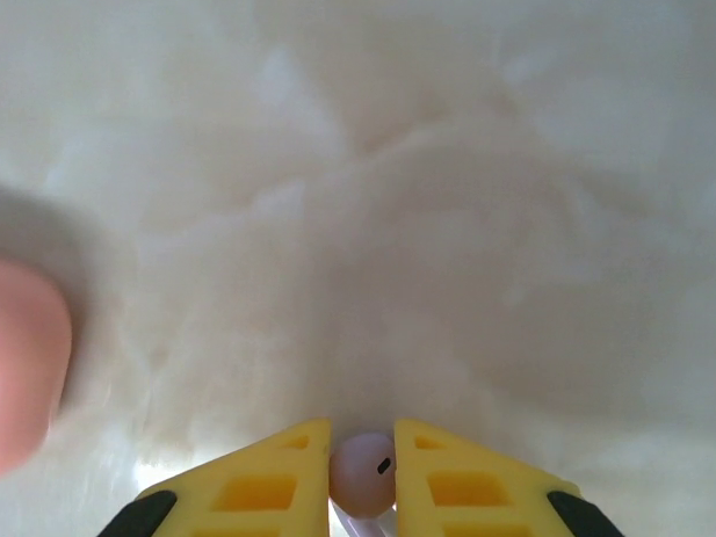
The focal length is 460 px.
In this picture, how far from the camera is the surface at 367,259? Tell me briefly.
=> About 0.09 meters.
Range to the surface at 327,309? Tell me briefly.
=> Approximately 0.09 meters.
From where this photo was taken, how far away is the surface at 78,416? Answer in a sentence.
=> The depth is 0.10 meters.
